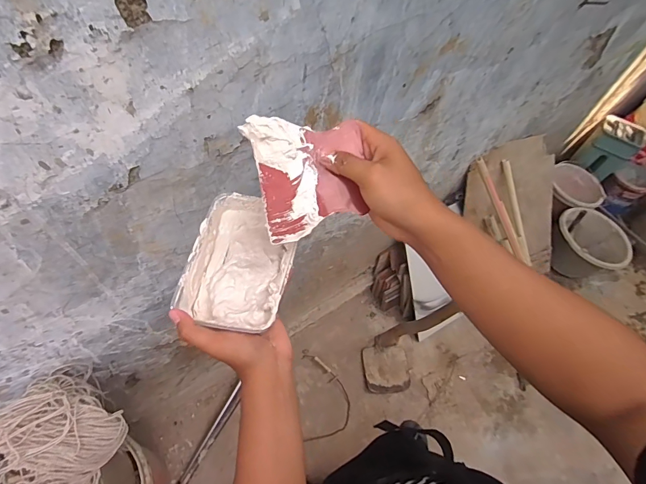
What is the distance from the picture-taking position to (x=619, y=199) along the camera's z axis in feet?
6.784

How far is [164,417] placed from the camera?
1.349 meters

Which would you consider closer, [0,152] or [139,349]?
[0,152]

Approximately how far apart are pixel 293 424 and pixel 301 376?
1.108 metres

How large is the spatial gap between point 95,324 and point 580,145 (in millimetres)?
2280

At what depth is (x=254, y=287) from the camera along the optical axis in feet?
1.405

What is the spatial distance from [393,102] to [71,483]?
85.7 centimetres

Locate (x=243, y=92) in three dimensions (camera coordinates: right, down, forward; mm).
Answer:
(-107, -197, 492)

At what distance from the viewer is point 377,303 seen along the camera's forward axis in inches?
64.50

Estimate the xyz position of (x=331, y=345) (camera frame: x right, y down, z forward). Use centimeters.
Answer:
(2.8, 41.6, 152.8)

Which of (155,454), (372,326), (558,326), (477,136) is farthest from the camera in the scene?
(372,326)

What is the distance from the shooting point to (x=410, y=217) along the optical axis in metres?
0.355

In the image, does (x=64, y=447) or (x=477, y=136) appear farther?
(x=477, y=136)

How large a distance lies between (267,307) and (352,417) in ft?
3.857

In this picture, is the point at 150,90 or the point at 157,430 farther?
the point at 157,430

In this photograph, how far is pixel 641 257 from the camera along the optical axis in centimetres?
201.0

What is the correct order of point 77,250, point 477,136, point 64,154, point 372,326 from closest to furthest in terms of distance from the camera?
1. point 64,154
2. point 77,250
3. point 477,136
4. point 372,326

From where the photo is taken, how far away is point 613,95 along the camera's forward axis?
185.5cm

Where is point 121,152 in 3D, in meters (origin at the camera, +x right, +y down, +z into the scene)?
(-0.247, -0.109, 0.443)

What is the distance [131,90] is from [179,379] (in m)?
1.012

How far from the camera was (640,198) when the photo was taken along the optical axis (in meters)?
2.039

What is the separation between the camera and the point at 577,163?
78.92 inches

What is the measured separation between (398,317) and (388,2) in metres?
1.274
